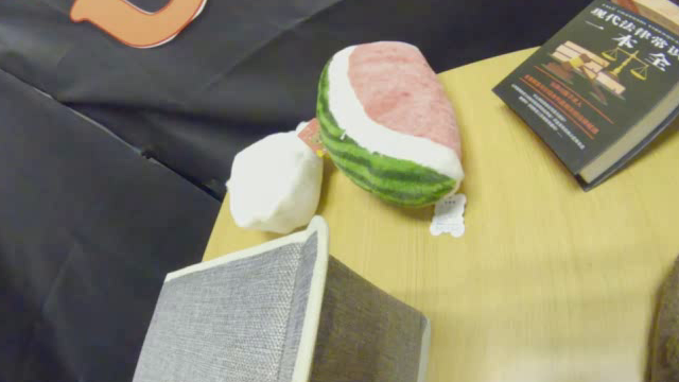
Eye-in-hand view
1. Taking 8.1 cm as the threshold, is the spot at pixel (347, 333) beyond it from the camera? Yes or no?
Yes.
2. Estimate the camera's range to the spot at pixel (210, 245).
64.8 cm.
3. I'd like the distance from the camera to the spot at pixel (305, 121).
78.0 cm.
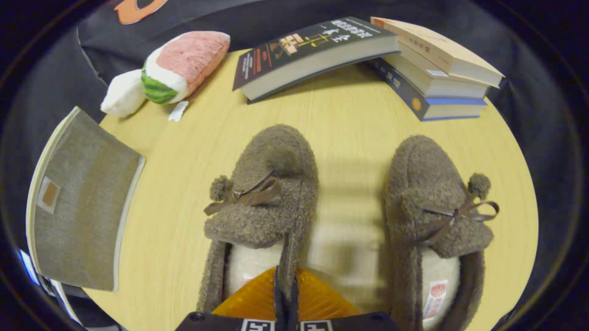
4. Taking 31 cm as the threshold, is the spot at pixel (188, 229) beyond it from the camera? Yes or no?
No.
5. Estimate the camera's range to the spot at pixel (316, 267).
15.2 cm.
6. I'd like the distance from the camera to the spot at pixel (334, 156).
22.1 cm.
